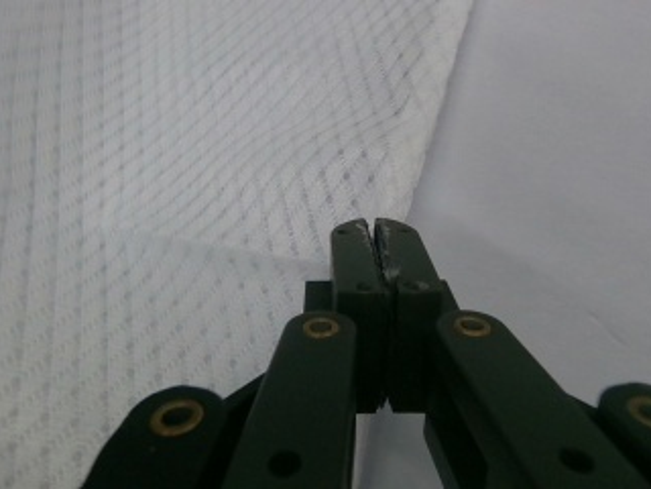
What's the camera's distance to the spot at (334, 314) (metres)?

I'd estimate 0.071 metres.

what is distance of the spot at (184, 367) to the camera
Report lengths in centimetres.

Around 10.3 centimetres.

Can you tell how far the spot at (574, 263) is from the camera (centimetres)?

Estimated at 11.2 centimetres.

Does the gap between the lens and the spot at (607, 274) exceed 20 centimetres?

No

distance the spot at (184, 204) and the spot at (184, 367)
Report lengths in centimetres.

4.9 centimetres

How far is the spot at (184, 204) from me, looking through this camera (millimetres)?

Depth: 130 millimetres.

